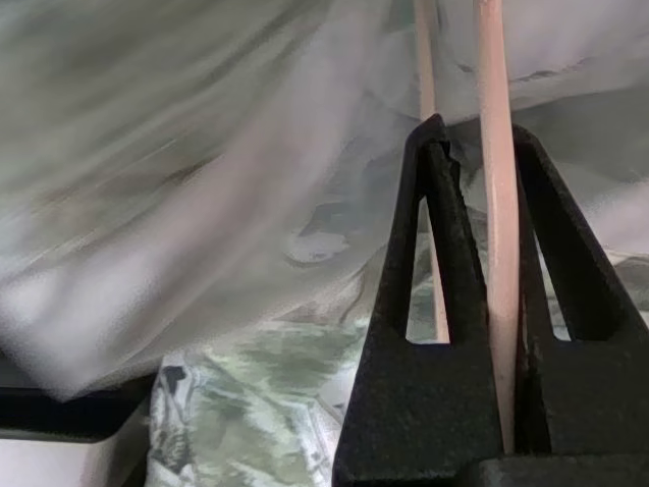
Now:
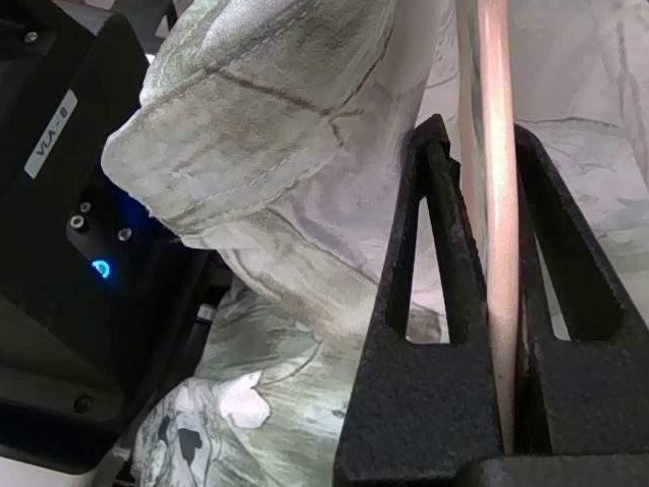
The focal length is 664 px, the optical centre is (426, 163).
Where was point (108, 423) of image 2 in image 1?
[121, 393]
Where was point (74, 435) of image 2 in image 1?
[93, 409]
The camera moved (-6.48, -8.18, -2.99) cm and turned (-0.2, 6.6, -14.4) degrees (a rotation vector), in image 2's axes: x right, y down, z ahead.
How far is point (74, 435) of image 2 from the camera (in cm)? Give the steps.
Same point in image 1: (93, 409)
Lens distortion: small
With the camera's turn undone = (93, 409) rotated by (0.2, -6.6, 14.4) degrees = (-64, 317)
Parallax in x = -64 - 74 = -138 px
Pixels from centre = -64 - 426 = -490 px
Depth = (focal length · move right - pixels from centre · move ahead) / parallax = (664 · (-6.48) - (-490) · (-2.99)) / (-138) = (-4302.72 - 1465.1) / (-138) = -5767.82 / (-138) = 41.8 cm
